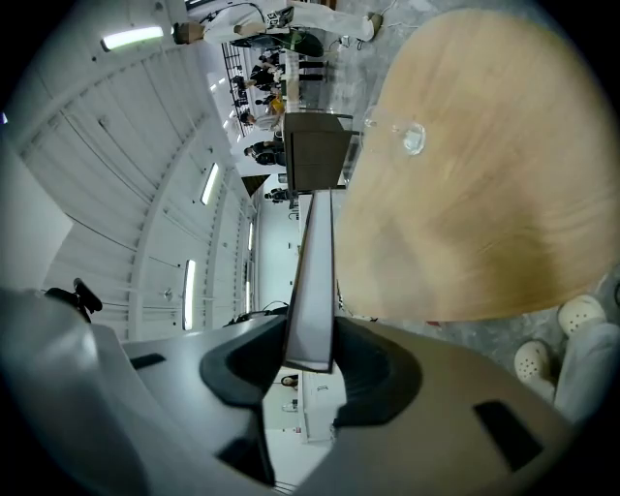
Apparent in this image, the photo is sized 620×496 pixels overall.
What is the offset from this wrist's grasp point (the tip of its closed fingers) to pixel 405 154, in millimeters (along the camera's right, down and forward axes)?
(192, -237, 125)

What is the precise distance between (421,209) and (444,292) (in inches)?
5.81

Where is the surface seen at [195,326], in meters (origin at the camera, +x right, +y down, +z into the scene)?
(-2.212, 1.519, 2.085)

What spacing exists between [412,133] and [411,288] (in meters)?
0.308

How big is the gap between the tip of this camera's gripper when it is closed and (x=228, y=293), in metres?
4.343

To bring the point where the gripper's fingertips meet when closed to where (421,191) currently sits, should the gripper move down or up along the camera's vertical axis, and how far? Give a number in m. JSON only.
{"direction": "up", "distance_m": 0.152}

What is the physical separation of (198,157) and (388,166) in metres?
3.669

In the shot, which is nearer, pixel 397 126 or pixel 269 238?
pixel 397 126

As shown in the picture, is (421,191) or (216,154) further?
(216,154)

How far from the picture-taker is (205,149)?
253.2cm

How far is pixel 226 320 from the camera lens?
3.210 meters

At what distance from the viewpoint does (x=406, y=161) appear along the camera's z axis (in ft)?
0.769

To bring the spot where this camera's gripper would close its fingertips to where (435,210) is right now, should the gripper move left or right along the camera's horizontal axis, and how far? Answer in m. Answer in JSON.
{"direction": "right", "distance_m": 0.208}

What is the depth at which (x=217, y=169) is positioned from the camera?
2.662m

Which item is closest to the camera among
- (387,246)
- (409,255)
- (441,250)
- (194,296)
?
(441,250)

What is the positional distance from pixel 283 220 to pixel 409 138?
550.1 centimetres

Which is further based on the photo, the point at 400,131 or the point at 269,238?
the point at 269,238

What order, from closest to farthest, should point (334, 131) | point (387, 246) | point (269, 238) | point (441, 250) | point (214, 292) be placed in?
point (441, 250)
point (387, 246)
point (334, 131)
point (214, 292)
point (269, 238)

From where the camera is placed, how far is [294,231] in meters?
5.457

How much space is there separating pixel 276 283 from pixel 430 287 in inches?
201.28

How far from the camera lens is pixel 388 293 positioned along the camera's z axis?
350 mm

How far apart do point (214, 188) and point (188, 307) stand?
283.4 centimetres

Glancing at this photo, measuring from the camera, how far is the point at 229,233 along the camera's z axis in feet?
12.809

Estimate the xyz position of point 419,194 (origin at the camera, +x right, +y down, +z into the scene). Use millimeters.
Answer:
(195, -95, 220)

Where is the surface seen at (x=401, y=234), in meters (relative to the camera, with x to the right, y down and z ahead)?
(0.196, -0.026, 0.290)

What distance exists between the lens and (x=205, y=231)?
2799 mm

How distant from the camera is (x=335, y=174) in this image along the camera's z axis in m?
1.487
